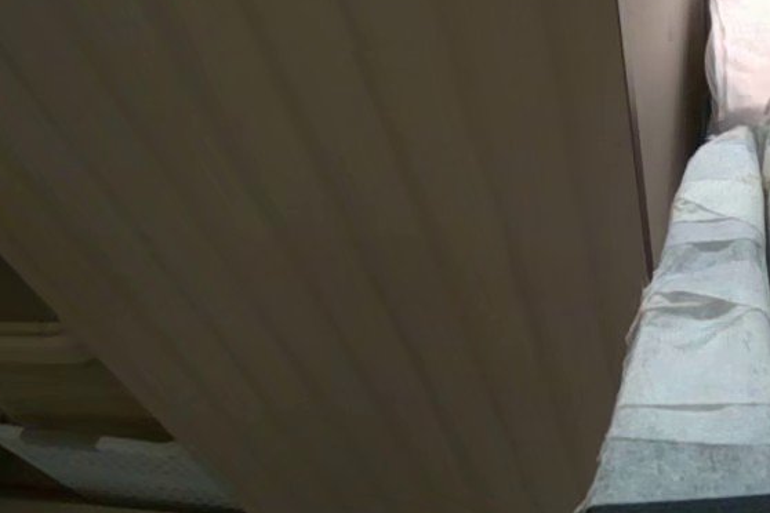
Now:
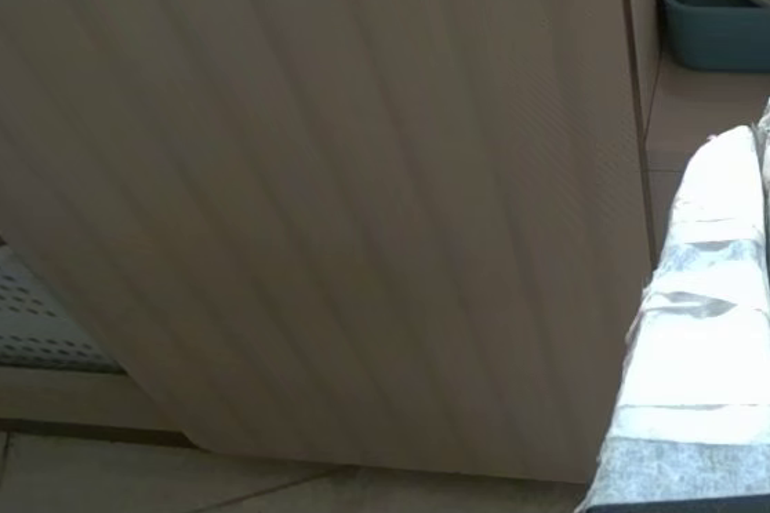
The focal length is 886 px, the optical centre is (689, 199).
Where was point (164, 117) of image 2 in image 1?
[332, 398]
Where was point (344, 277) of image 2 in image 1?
[446, 483]
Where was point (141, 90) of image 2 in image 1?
[319, 384]
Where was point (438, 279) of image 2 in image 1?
[517, 486]
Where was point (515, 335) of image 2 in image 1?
out of view
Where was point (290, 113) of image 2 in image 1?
[424, 400]
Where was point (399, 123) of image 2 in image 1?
[501, 408]
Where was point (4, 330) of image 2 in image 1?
[159, 487]
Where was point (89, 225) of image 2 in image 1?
[258, 448]
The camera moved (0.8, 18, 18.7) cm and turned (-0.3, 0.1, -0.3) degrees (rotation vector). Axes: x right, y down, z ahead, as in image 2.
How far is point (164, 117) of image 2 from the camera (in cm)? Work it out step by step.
In image 1: (332, 398)
Lens distortion: small
Corrected for the turn = (332, 398) rotated by (0.3, -0.1, 0.3) degrees = (330, 391)
Shift in y = 391 - 117 = 274 px
Pixels from centre = 391 - 199 = 192 px
Depth = (focal length * move down - pixels from centre * move ahead) / shift = (886 * 18 - 192 * 18.7) / 274 = (15948 - 3590.4) / 274 = 12357.6 / 274 = 45.1 cm
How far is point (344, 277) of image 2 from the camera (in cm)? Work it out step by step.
In image 1: (446, 483)
Lens distortion: small
Corrected for the turn = (446, 483) rotated by (0.3, -0.1, 0.3) degrees = (443, 477)
Shift in y = 477 - 277 = 200 px
Pixels from centre = 477 - 199 = 278 px
Depth = (focal length * move down - pixels from centre * move ahead) / shift = (886 * 18 - 278 * 18.7) / 200 = (15948 - 5198.6) / 200 = 10749.4 / 200 = 53.7 cm
